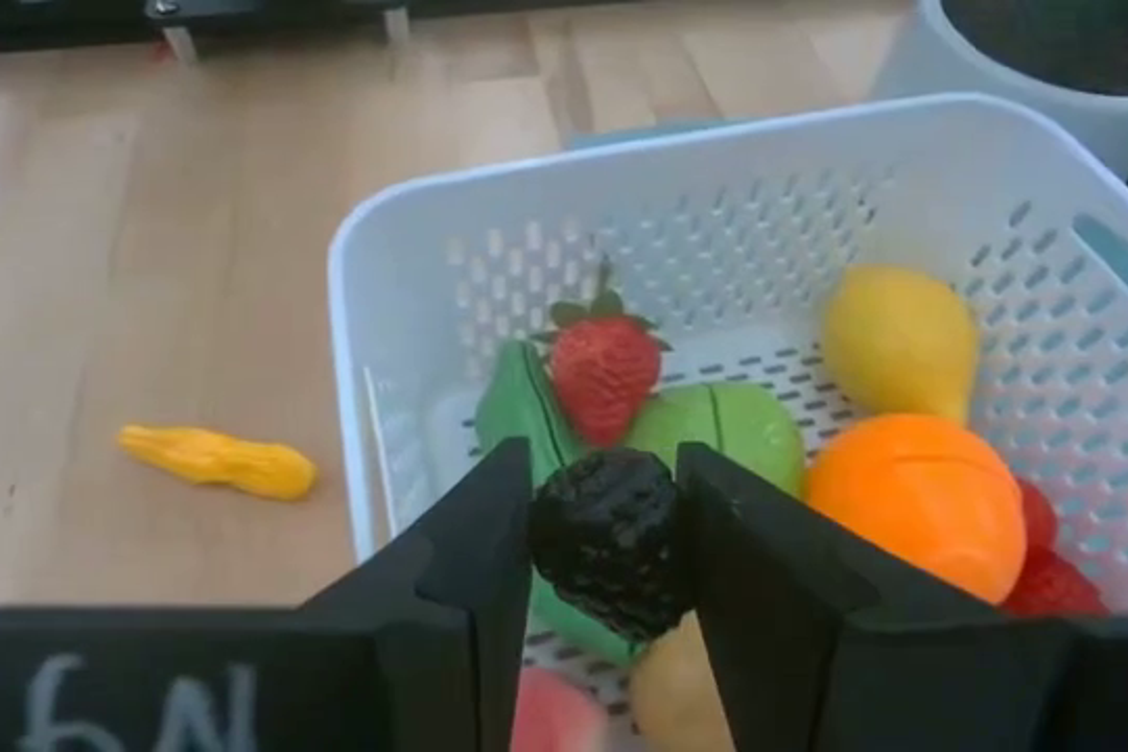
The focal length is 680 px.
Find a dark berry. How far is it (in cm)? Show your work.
Pixel: (608, 537)
Edges: (596, 452), (620, 636)
Size in pixels = sqrt((620 - 596)^2 + (636 - 452)^2) = 186 px
True size ≈ 2.6 cm
Depth = focal length * true size / size in pixels = 680 * 2.6 / 186 = 9.5 cm
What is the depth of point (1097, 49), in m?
0.222
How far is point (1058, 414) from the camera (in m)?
0.193
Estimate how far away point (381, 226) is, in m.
0.165
